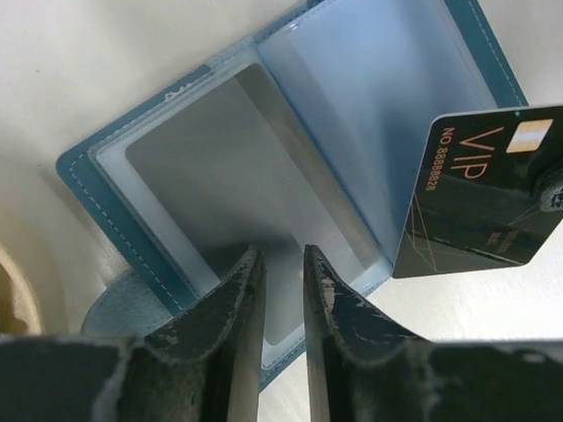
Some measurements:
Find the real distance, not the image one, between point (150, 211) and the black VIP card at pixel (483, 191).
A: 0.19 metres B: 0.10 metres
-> B
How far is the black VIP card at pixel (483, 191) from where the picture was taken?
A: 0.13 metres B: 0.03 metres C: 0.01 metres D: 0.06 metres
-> A
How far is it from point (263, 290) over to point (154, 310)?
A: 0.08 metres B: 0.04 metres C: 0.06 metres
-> B
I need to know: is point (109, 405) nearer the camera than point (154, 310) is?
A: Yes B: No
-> A
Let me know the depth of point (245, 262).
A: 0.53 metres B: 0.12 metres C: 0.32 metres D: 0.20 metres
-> B
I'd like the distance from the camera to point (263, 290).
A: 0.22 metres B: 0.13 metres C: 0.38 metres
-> B
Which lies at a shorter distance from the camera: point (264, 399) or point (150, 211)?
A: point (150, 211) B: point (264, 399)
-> A
